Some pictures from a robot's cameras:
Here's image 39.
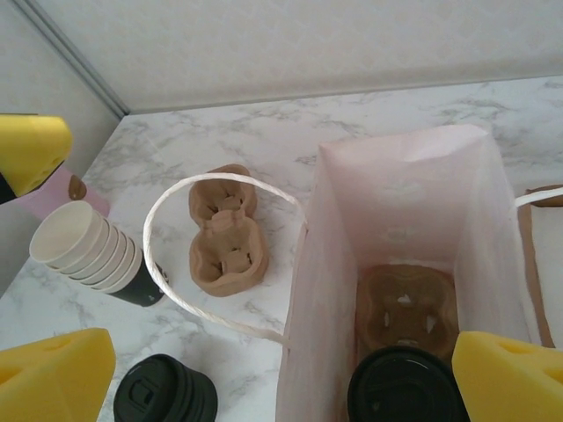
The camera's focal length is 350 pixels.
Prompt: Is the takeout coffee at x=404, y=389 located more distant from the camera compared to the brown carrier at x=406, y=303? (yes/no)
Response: No.

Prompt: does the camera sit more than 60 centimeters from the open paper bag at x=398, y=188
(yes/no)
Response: No.

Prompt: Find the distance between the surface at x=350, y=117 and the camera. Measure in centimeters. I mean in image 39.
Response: Approximately 64.0 centimeters.

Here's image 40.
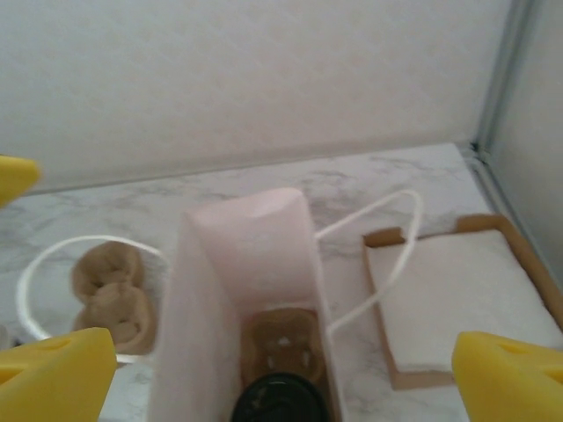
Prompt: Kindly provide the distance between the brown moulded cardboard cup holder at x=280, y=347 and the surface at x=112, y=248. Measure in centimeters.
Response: Approximately 33.0 centimeters.

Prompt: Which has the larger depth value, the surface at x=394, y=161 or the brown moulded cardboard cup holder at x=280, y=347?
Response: The surface at x=394, y=161.

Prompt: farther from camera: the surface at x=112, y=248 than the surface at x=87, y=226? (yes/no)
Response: No.

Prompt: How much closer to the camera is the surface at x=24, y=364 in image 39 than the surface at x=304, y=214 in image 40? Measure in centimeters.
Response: 23.7 centimeters.

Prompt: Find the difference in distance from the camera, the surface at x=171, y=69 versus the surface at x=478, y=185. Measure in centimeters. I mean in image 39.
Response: Approximately 55.0 centimeters.

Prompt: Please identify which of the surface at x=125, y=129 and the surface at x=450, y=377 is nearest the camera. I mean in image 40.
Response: The surface at x=450, y=377.

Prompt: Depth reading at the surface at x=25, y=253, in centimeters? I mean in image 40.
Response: Approximately 71.3 centimeters.

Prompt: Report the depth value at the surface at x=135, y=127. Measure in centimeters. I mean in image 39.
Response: Approximately 88.4 centimeters.

